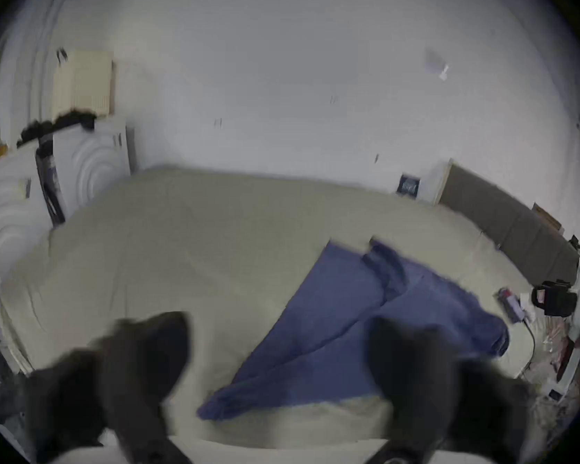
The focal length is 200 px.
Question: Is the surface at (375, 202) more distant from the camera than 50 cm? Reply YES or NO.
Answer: YES

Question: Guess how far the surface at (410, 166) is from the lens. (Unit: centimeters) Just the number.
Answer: 112.9

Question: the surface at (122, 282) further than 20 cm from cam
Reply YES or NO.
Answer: YES

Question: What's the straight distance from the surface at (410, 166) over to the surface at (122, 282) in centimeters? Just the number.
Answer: 153.0

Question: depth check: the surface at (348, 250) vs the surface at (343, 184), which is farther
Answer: surface at (343, 184)

